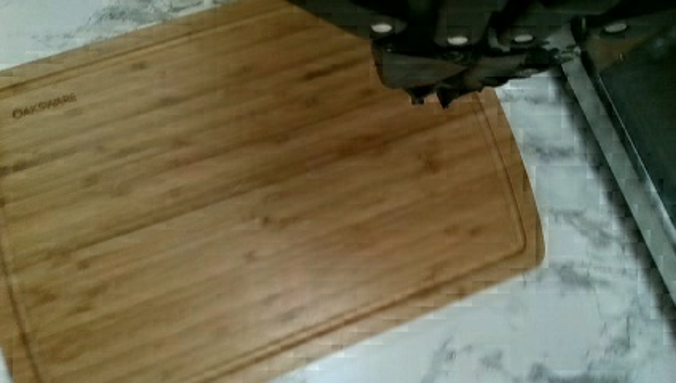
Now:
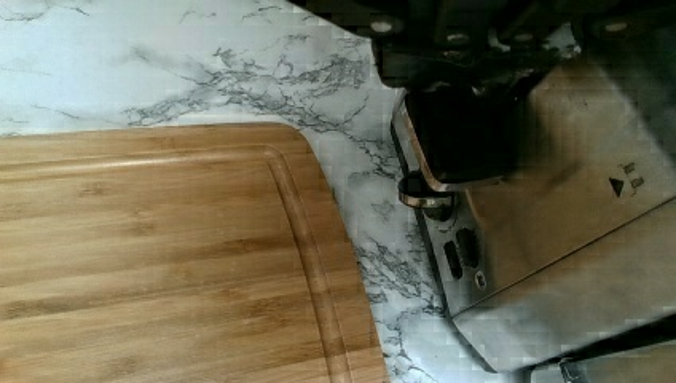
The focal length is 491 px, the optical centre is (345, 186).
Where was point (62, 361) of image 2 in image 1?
[339, 96]
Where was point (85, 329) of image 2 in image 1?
[343, 81]
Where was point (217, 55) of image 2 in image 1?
out of view
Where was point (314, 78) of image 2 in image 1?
out of view
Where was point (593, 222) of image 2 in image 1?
out of view
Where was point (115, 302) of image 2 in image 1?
[351, 68]
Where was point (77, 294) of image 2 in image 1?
[333, 67]
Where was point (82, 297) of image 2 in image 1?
[336, 68]
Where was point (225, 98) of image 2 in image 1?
out of view
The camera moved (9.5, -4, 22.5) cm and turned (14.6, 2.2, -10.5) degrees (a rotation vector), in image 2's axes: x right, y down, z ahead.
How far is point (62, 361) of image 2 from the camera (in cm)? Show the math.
Match in image 1: (339, 96)
Lens distortion: small
Without the rotation = (339, 96) rotated by (-14.6, -2.2, 10.5) degrees = (325, 220)
Parallax in x = 325 - 62 = 263 px
Pixels from centre = 325 - 345 = -20 px
Depth = (focal length * move right - pixels from centre * move ahead) / parallax = (491 * 9.5 - (-20) * 22.5) / 263 = (4664.5 - (-450)) / 263 = 5114.5 / 263 = 19.4 cm
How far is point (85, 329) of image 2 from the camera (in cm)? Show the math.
Match in image 1: (343, 81)
Lens distortion: small
Without the rotation = (343, 81) rotated by (-14.6, -2.2, 10.5) degrees = (332, 207)
Parallax in x = 332 - 85 = 247 px
Pixels from centre = 332 - 345 = -13 px
Depth = (focal length * move right - pixels from centre * move ahead) / parallax = (491 * 9.5 - (-13) * 22.5) / 247 = (4664.5 - (-292.5)) / 247 = 4957 / 247 = 20.1 cm
